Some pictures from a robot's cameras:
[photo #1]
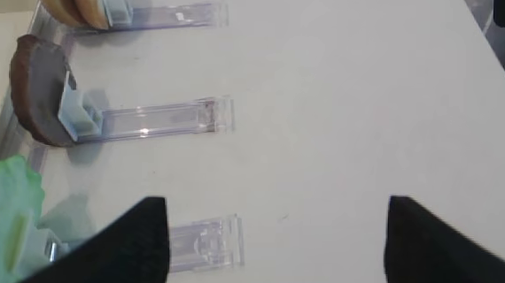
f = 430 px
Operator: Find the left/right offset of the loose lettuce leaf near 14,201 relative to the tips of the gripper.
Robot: left: 17cm
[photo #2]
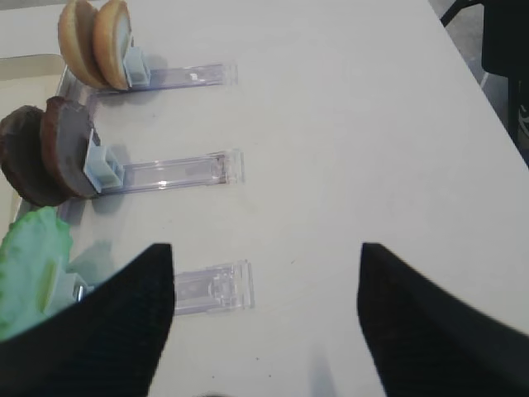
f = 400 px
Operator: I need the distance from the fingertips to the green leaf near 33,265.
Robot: 22cm
